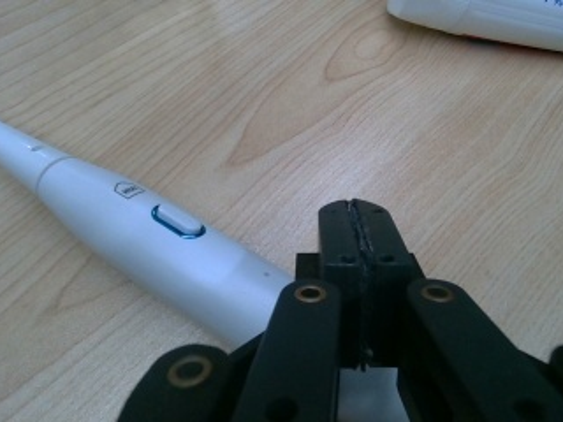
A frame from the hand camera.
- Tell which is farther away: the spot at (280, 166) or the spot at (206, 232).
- the spot at (280, 166)
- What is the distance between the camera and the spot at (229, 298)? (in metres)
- 0.091 m
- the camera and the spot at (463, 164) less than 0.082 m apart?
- no
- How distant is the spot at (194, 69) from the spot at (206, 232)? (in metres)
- 0.086 m
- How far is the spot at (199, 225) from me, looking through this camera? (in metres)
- 0.110 m
